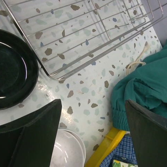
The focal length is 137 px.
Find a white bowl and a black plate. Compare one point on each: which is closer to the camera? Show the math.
White bowl: at (67, 151), depth ≈ 30.1 cm
Black plate: at (0, 67), depth ≈ 26.3 cm
Depths: 26.3 < 30.1
Closer: black plate
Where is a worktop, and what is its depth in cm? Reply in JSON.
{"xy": [91, 87], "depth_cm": 36.8}
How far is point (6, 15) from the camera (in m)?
0.273
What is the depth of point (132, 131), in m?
0.126
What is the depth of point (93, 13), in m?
0.375
